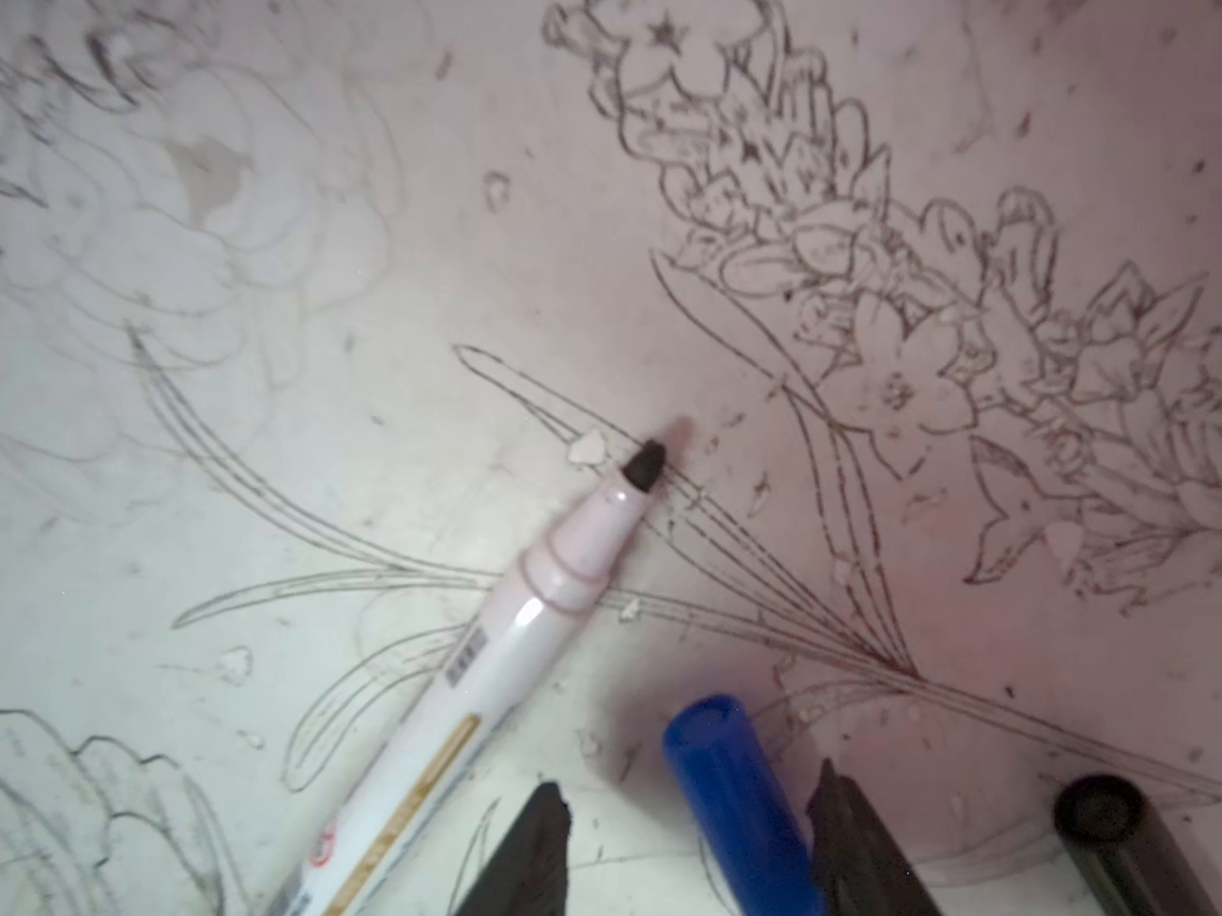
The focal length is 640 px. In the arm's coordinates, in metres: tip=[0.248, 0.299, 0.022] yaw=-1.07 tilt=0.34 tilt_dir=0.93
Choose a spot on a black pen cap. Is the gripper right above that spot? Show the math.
Black pen cap: at (1147, 889)
Spot straight below the gripper: (683, 816)
Gap right in the picture ≈ 0.065 m
Gap up in the picture ≈ -0.005 m
Picture right, in the arm's axes = (cos(yaw), sin(yaw)) = (cos(-1.07), sin(-1.07)) = (0.480, -0.877)
Picture up, in the arm's axes = (-sin(yaw), cos(yaw)) = (0.877, 0.480)
Move = gap right * picture right + gap up * picture up = 0.065 * (0.480, -0.877) + (-0.005) * (0.877, 0.480) = (0.027, -0.059) m
Goal = tip + move = (0.248, 0.299) + (0.027, -0.059) = (0.275, 0.240) m
Distance to move = sqrt(0.027^2 + (-0.059)^2) = 0.065 m
Lined up (within 0.02 m)? 0.065 >= 0.02, so no
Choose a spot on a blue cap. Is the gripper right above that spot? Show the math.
Blue cap: at (717, 763)
Spot straight below the gripper: (683, 816)
Gap right in the picture ≈ 0.005 m
Gap up in the picture ≈ 0.009 m
Picture right, in the arm's axes = (cos(yaw), sin(yaw)) = (cos(-1.07), sin(-1.07)) = (0.480, -0.877)
Picture up, in the arm's axes = (-sin(yaw), cos(yaw)) = (0.877, 0.480)
Move = gap right * picture right + gap up * picture up = 0.005 * (0.480, -0.877) + 0.009 * (0.877, 0.480) = (0.010, 0.000) m
Goal = tip + move = (0.248, 0.299) + (0.010, 0.000) = (0.258, 0.299) m
Distance to move = sqrt(0.010^2 + 0.000^2) = 0.010 m
Lined up (within 0.02 m)? 0.010 < 0.02, so yes
